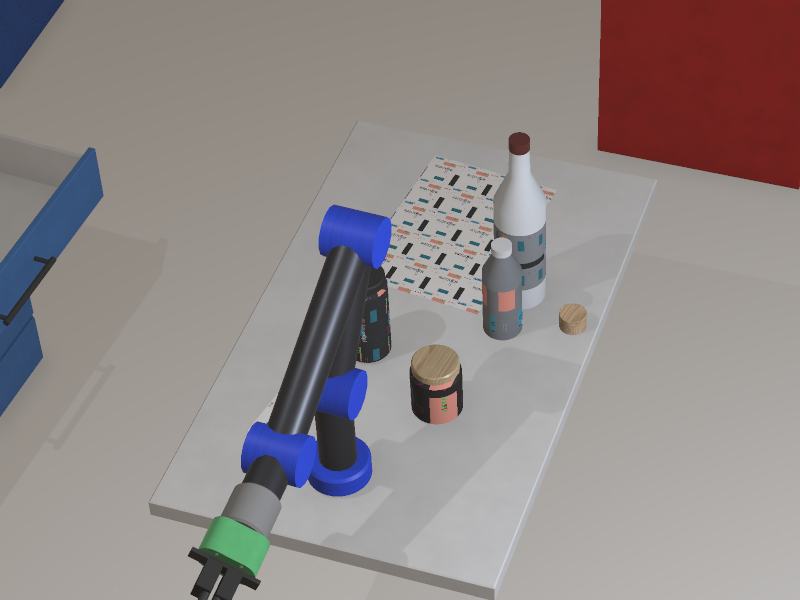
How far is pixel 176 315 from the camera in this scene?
440.9 centimetres

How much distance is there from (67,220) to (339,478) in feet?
3.06

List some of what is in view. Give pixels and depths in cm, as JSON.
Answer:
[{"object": "bottle", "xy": [523, 219], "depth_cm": 325.3}, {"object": "cylinder", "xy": [572, 319], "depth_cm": 332.5}]

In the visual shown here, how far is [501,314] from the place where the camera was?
330.0 centimetres

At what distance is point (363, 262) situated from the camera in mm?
2971

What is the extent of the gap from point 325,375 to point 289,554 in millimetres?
1100

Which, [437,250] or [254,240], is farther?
[254,240]

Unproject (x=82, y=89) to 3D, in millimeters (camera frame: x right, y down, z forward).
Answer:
(-682, -452, 4905)

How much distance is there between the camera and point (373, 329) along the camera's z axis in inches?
128.47

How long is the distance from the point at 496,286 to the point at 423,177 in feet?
1.28

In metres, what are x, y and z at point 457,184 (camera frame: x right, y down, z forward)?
(0.090, -0.181, 3.582)

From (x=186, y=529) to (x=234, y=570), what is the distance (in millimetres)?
1239

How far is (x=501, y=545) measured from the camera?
10.069ft

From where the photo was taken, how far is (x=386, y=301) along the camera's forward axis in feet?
10.66

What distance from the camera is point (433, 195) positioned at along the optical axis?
140.40 inches

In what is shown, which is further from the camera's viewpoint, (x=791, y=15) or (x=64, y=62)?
(x=64, y=62)

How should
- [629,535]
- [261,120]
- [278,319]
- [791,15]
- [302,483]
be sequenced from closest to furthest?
[302,483]
[278,319]
[629,535]
[791,15]
[261,120]

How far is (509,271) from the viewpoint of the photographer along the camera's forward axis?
3.25 metres
